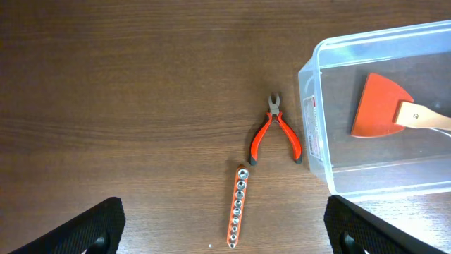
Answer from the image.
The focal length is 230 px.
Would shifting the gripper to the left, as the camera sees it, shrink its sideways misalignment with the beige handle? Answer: no
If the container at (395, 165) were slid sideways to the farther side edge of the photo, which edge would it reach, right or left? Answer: left
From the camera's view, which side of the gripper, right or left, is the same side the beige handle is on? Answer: right
